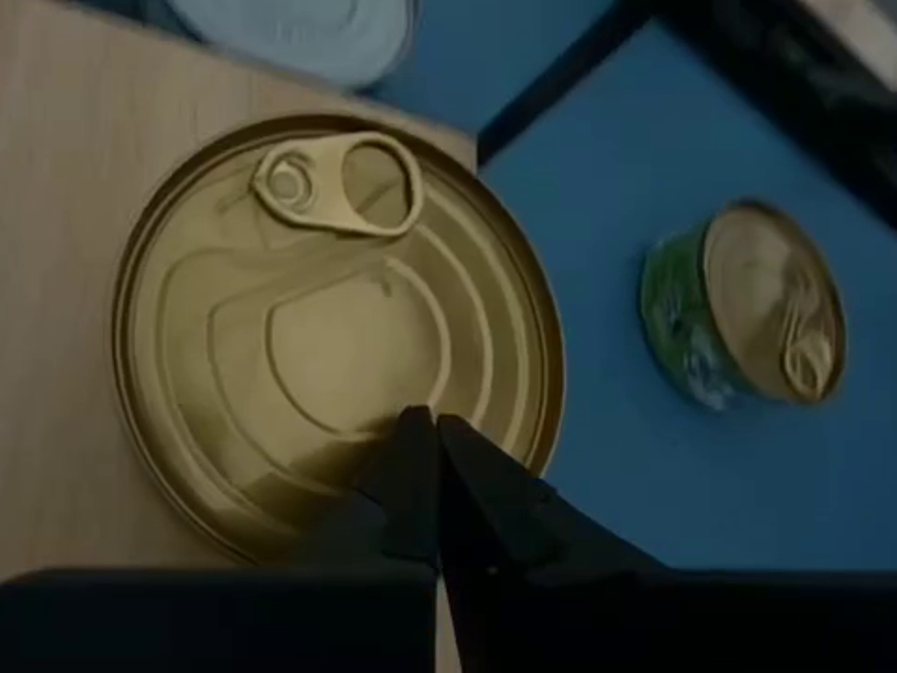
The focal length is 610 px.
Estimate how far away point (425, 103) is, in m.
0.230
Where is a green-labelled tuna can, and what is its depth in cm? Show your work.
Position in the image: (740, 301)
Opposite edges: (697, 229), (789, 400)
Size in pixels = √((789 - 697)² + (400 - 229)²) = 194 px
Physical size ≈ 7.5 cm
Depth = focal length × physical size / size in pixels = 610 × 7.5 / 194 = 23.6 cm
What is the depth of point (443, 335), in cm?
12.1
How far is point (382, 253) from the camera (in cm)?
12.0
